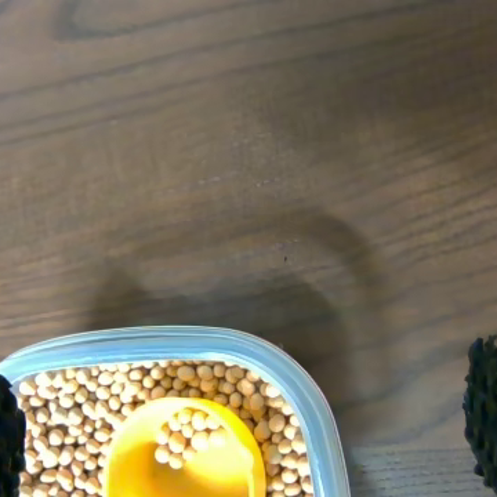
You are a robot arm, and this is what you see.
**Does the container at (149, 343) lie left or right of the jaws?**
left

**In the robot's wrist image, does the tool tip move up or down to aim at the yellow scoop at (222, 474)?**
down

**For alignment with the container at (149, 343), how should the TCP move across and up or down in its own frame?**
left by 3.0 centimeters, down by 3.5 centimeters

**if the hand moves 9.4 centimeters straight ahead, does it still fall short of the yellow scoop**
no

